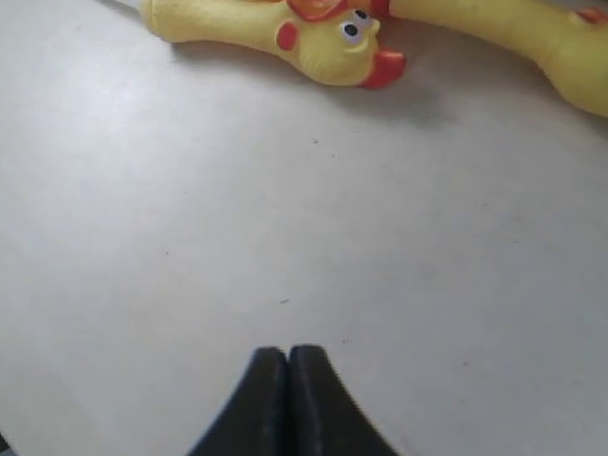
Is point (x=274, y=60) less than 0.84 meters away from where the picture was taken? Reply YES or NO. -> YES
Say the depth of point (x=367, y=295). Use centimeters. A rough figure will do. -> Depth: 33 centimeters.
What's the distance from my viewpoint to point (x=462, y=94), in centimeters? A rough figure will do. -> Roughly 36 centimeters from the viewpoint.
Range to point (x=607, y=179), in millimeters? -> Somewhere near 324 millimeters.
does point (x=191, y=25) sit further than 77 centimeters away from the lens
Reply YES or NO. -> NO
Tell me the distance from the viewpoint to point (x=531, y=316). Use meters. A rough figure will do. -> Maybe 0.31 meters.
